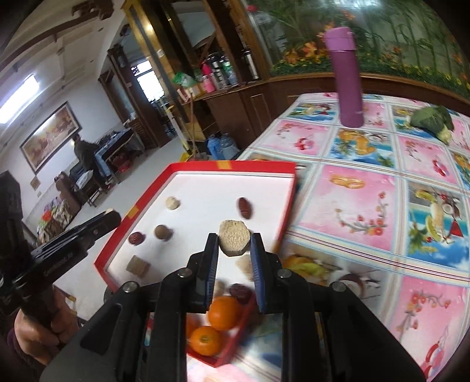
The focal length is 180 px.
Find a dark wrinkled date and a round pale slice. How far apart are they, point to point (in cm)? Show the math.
Dark wrinkled date: pixel (245, 208), depth ≈ 23.2 cm
Round pale slice: pixel (234, 234), depth ≈ 12.9 cm
Gap in the image plane ≈ 1.8 cm
Depth gap = 23.2 − 12.9 = 10.3 cm
Total distance = √(gap in the image plane² + depth gap²) = √(1.8² + 10.3²) = 10.5 cm
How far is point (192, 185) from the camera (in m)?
0.331
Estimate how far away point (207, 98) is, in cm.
151.2
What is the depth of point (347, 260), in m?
0.152
